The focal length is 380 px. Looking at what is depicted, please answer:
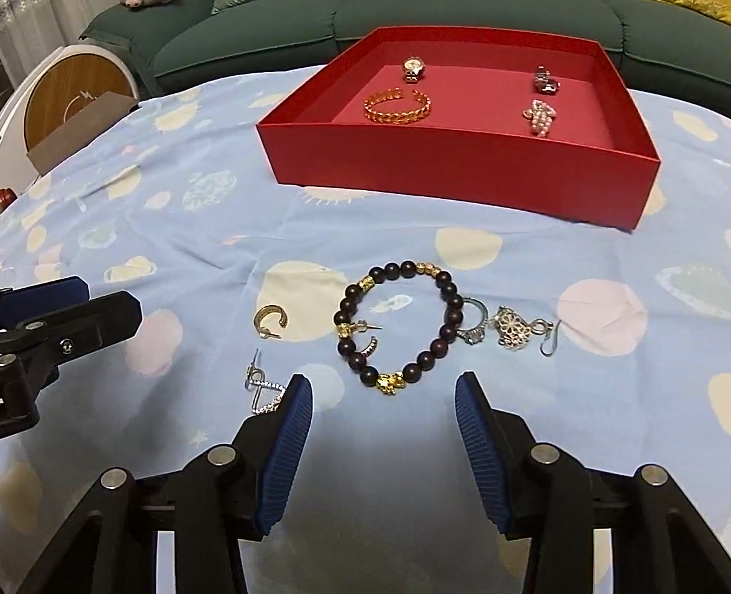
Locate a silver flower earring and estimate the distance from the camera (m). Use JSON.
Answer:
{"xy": [515, 330], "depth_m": 0.160}

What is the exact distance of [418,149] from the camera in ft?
0.641

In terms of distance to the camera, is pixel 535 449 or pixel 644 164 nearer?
pixel 535 449

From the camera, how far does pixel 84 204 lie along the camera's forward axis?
1.051ft

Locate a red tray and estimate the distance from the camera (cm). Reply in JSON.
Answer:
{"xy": [443, 171], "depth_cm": 20.1}

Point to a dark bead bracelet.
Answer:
(400, 323)

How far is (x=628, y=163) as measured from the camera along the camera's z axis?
149mm

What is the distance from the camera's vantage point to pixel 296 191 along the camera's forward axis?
25.0cm

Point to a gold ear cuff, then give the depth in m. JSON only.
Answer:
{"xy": [271, 321], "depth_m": 0.188}

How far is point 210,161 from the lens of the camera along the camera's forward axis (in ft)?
1.007

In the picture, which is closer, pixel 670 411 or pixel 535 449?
pixel 535 449

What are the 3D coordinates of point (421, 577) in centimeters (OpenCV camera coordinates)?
(1.9, 10.0, 10.9)

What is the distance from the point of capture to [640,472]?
62mm

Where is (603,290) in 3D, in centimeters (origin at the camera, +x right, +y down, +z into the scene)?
(11.7, -0.2, 16.3)

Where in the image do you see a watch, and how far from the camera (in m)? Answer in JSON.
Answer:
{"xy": [413, 66], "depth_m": 0.326}

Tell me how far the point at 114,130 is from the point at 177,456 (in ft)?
1.718

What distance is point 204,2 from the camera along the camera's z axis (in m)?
1.073

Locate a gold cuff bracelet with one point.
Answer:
(398,107)

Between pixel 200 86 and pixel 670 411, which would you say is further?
pixel 200 86

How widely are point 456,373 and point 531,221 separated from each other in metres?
0.102

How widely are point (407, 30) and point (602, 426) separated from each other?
39.8 cm

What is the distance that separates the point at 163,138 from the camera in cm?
37.1

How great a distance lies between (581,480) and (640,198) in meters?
0.167
